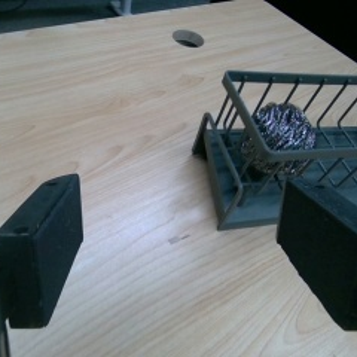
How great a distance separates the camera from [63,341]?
21.2 cm

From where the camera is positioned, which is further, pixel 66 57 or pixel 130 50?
pixel 130 50

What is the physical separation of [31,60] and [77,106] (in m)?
0.10

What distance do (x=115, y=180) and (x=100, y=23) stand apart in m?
0.29

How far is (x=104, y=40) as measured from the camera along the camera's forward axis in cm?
44.0

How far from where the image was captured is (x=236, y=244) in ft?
0.96

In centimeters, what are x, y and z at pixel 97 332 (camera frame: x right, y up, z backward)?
(-5.7, -10.8, -22.0)

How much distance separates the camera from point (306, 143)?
0.26 metres

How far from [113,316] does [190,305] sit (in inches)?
2.33

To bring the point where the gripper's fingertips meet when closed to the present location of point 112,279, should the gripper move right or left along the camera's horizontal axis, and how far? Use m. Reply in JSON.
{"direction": "left", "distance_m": 0.051}

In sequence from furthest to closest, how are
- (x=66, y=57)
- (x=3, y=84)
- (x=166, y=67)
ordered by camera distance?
(x=166, y=67) > (x=66, y=57) > (x=3, y=84)

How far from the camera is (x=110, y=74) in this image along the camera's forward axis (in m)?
0.40

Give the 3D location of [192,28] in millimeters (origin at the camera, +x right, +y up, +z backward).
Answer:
(21, 236, -513)

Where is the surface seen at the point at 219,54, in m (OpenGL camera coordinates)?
(0.059, 0.184, -0.485)

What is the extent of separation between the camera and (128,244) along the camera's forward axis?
0.872ft

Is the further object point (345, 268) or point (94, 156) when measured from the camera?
point (94, 156)

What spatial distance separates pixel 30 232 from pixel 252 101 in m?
0.40

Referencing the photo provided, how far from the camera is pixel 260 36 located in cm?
54.9

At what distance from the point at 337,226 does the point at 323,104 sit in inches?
16.98

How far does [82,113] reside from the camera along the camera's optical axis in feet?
1.13

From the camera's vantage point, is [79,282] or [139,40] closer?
[79,282]

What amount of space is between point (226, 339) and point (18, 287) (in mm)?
208

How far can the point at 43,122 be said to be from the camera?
0.32m

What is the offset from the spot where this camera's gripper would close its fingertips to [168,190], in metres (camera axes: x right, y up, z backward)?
(-0.010, -0.005, -0.196)

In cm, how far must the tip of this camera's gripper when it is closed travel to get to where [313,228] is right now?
4.4

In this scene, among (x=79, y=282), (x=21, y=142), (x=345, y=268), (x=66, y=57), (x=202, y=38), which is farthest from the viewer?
(x=202, y=38)

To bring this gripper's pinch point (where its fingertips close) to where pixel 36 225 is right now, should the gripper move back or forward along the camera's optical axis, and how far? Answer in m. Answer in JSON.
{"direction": "back", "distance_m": 0.045}
